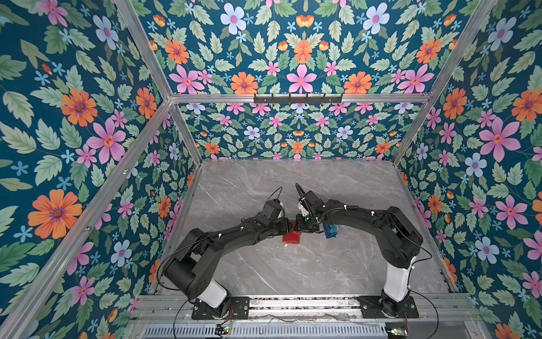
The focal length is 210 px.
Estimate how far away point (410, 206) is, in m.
1.092
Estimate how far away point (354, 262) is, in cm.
86.4
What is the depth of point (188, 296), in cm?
44.7
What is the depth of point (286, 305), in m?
0.779
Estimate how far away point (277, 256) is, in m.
0.887
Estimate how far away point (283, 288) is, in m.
0.807
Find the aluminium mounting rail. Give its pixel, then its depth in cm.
(270, 308), 76.8 cm
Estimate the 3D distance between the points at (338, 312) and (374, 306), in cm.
13.1
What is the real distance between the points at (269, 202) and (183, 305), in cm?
49.3
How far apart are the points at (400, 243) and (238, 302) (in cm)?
61.1
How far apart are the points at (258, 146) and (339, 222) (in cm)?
70.8
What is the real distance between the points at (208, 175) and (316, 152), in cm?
63.9
